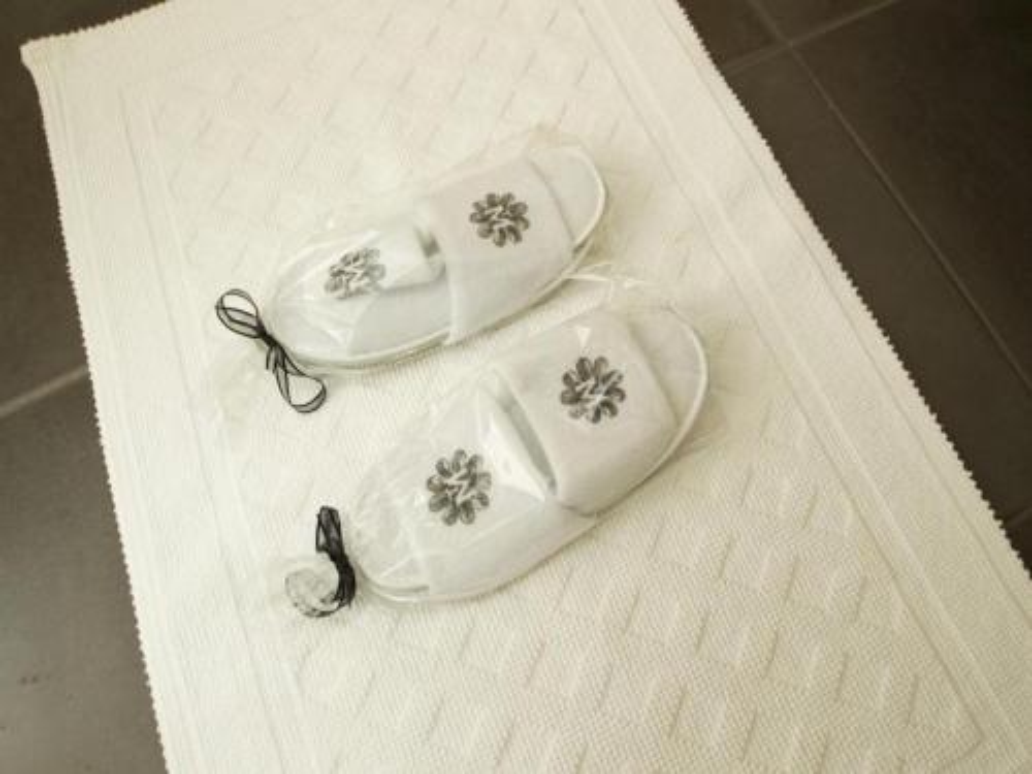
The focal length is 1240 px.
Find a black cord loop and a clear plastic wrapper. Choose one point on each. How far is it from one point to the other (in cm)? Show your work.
Black cord loop: pixel (275, 349), depth ≈ 91.5 cm
Clear plastic wrapper: pixel (514, 461), depth ≈ 84.3 cm
Offset across the image ≈ 19.3 cm
Depth offset = 91.5 - 84.3 = 7.2 cm
Straight-line distance = √(offset across the image² + depth offset²) = √(19.3² + 7.2²) = 20.6 cm
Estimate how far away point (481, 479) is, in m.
0.850
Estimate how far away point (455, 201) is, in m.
0.910
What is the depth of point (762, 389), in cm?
92.3
